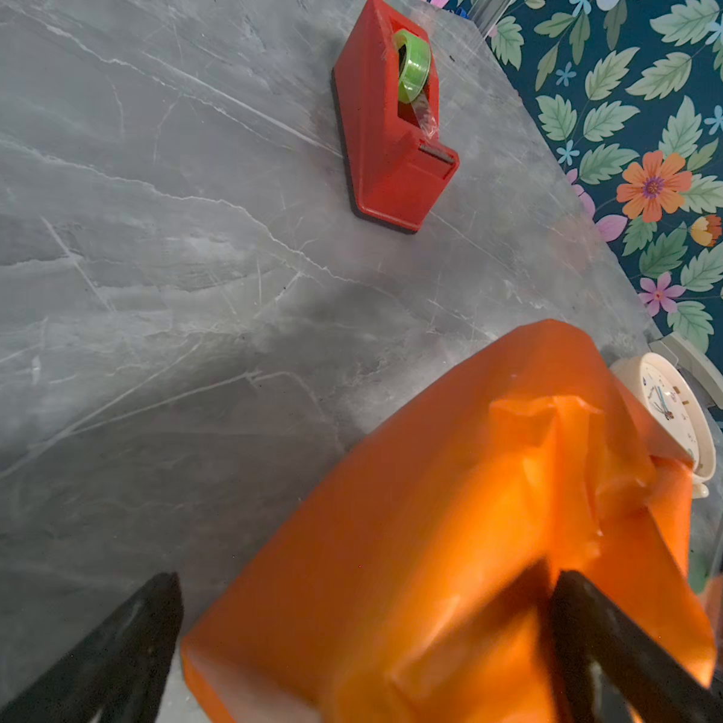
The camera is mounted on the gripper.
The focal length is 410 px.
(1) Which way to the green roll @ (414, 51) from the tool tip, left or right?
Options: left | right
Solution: right
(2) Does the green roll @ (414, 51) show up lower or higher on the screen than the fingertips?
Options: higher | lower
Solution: higher
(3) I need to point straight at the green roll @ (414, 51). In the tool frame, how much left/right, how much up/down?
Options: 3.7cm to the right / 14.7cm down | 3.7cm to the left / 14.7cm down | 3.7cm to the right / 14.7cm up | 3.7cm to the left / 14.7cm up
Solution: 3.7cm to the right / 14.7cm up
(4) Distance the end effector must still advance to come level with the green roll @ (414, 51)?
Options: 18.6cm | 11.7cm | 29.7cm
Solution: 29.7cm
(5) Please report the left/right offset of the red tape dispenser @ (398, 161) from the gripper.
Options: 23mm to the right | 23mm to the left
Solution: 23mm to the right
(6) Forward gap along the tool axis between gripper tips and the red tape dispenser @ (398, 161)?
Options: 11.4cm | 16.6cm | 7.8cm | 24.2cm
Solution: 24.2cm
